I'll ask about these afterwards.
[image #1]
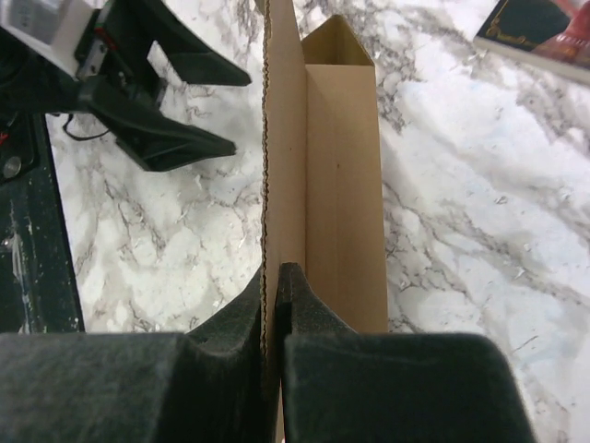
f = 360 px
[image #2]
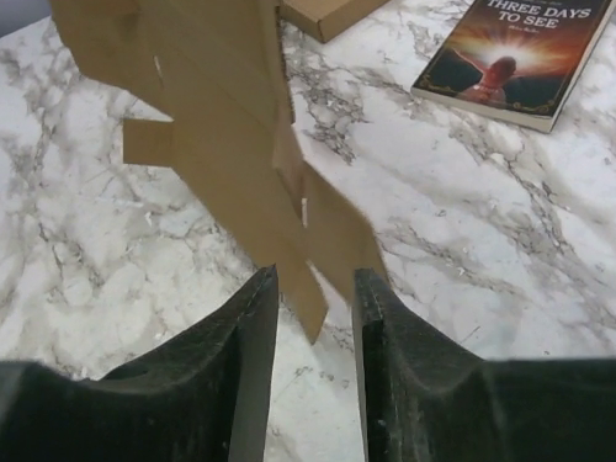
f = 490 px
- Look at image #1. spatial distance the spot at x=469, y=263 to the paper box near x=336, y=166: 14.7 centimeters
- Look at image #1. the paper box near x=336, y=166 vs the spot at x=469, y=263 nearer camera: the paper box near x=336, y=166
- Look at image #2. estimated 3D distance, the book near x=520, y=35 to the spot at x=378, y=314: 49.9 centimeters
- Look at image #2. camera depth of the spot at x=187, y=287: 44.1 centimeters
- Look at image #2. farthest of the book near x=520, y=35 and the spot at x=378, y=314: the book near x=520, y=35
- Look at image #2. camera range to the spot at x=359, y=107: 50.8 centimeters
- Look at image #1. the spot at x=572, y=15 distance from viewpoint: 30.2 centimeters
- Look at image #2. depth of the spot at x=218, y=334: 9.2 centimeters
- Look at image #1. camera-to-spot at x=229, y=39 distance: 42.2 centimeters
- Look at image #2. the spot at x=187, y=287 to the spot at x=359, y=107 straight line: 25.1 centimeters
